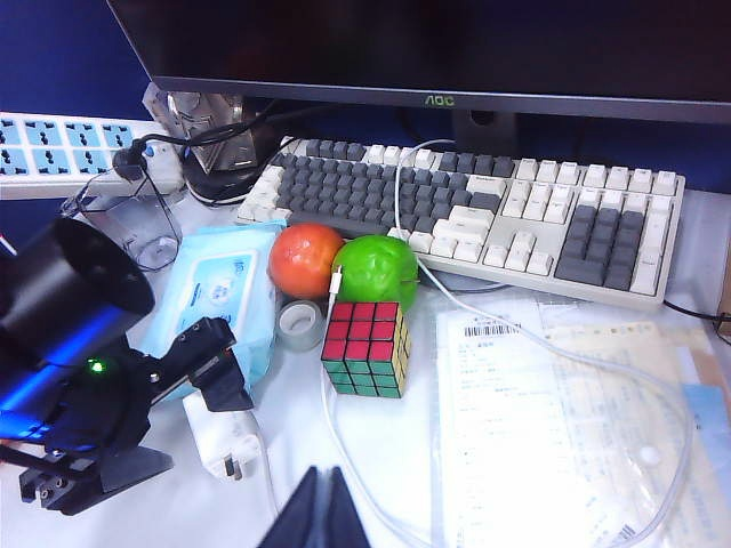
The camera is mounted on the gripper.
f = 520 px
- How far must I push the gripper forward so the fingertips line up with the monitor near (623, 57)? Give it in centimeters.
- 29.1 cm from the fingertips.
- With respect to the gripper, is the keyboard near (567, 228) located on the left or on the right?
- I'd say right.
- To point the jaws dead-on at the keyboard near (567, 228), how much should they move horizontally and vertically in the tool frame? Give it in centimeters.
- Move the gripper 17.7 cm right and 13.0 cm down.
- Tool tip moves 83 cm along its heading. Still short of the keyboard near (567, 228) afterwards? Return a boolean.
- false
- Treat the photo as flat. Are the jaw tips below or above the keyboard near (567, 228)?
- The jaw tips appear below the keyboard near (567, 228) in the photo.
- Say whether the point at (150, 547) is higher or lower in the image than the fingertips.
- In the image, the point at (150, 547) appears lower than the fingertips.
